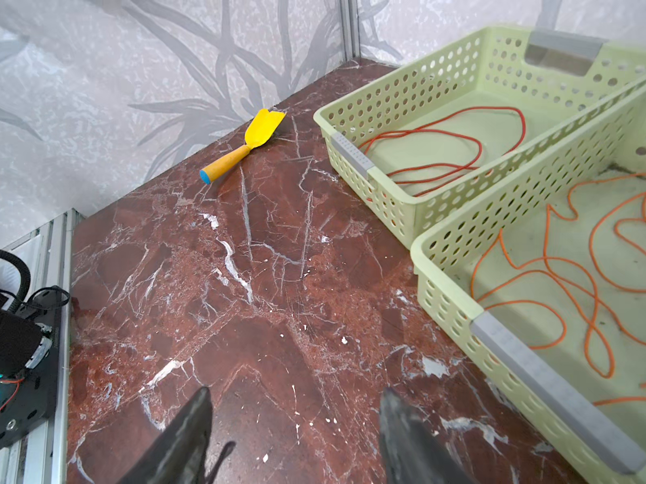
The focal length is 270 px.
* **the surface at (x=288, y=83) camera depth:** 26.0 inches
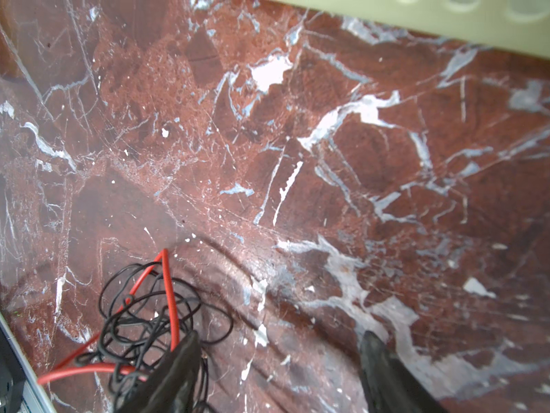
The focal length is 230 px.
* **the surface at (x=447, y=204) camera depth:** 3.3 inches
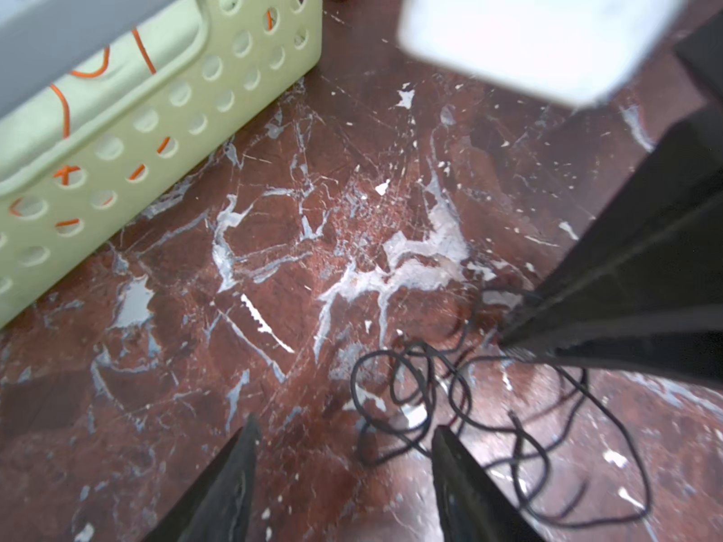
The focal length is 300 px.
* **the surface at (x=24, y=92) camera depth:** 2.4 inches
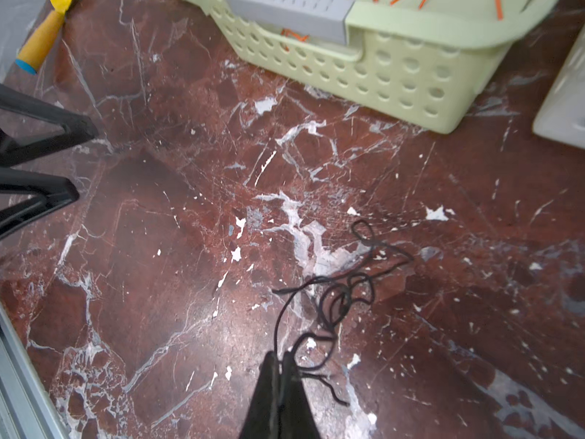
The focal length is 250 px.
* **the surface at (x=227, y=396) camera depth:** 6.9 inches
